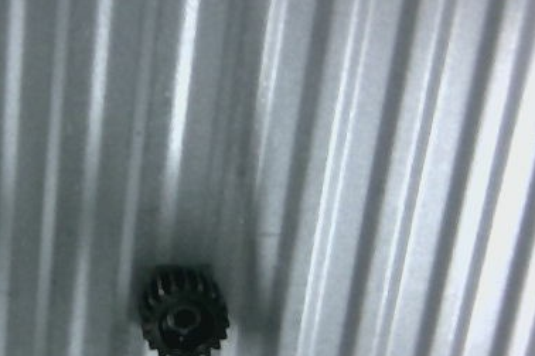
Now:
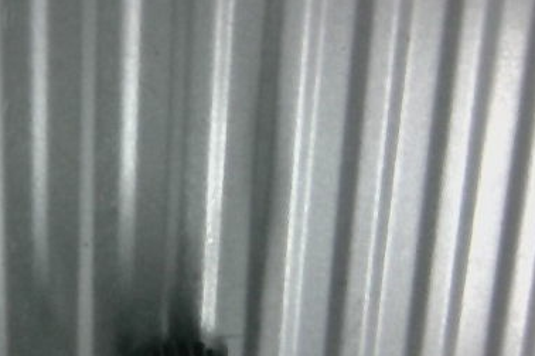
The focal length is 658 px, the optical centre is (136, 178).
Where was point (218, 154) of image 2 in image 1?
[272, 54]
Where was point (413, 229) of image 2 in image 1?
[453, 144]
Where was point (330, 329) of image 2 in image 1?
[363, 236]
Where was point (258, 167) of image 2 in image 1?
[309, 70]
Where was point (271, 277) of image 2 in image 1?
[311, 180]
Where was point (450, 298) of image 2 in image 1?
[482, 216]
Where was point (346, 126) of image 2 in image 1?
[397, 36]
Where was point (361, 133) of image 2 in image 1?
[412, 45]
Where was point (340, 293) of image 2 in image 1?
[376, 201]
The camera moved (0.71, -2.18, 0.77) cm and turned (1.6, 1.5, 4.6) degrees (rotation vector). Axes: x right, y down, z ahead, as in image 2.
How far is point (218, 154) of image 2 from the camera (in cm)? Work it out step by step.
In image 1: (272, 54)
Lens distortion: small
Without the rotation = (272, 54) rotated by (-1.6, -1.5, -4.6) degrees = (244, 64)
Shift in y = 64 - 154 = -90 px
Pixels from centre = 64 - 178 = -114 px
Depth = (focal length · move down - pixels from centre · move ahead) / shift = (658 · (-2.18) - (-114) · 0.77) / (-90) = (-1434.44 - (-87.78)) / (-90) = -1346.66 / (-90) = 15.0 cm
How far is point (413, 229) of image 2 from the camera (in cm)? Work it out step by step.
In image 1: (453, 144)
Lens distortion: small
Without the rotation = (453, 144) rotated by (-1.6, -1.5, -4.6) degrees = (429, 138)
Shift in y = 138 - 229 = -91 px
Pixels from centre = 138 - 178 = -40 px
Depth = (focal length · move down - pixels from centre · move ahead) / shift = (658 · (-2.18) - (-40) · 0.77) / (-91) = (-1434.44 - (-30.8)) / (-91) = -1403.64 / (-91) = 15.4 cm
